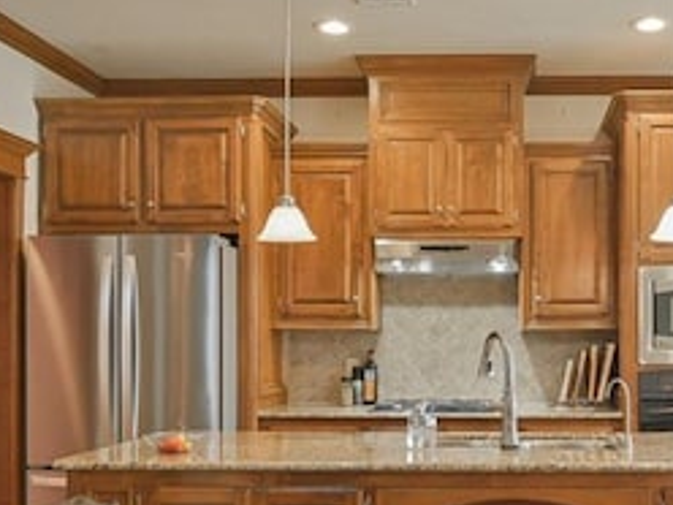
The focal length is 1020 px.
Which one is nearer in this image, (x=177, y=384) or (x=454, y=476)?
(x=454, y=476)

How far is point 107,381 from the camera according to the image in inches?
186

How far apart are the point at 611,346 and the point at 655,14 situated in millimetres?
1712

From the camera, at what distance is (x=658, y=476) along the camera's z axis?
9.33 ft

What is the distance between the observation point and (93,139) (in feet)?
17.1

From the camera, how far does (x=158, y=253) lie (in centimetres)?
478

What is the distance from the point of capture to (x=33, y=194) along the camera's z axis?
205 inches

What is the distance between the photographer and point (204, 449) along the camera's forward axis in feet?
11.0

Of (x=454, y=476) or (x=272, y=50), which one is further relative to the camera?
(x=272, y=50)

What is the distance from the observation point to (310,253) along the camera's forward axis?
17.6 feet

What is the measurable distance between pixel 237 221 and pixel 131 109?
2.49ft

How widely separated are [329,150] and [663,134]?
1.71m

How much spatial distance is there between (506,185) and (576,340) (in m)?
0.99

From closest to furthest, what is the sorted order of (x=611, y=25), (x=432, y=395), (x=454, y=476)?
(x=454, y=476) < (x=611, y=25) < (x=432, y=395)

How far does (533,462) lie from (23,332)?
9.47 feet

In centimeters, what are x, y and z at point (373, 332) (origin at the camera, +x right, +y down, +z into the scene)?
(21, 44, 558)

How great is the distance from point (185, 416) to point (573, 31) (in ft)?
8.19

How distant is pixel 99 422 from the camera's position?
15.5 feet

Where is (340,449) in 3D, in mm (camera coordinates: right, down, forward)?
(19, 642, 3313)

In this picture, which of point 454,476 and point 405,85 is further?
point 405,85

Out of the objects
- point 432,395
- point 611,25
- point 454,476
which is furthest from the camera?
point 432,395

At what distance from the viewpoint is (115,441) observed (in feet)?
15.5

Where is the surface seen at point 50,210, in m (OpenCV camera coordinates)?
(-1.36, -0.19, 5.22)
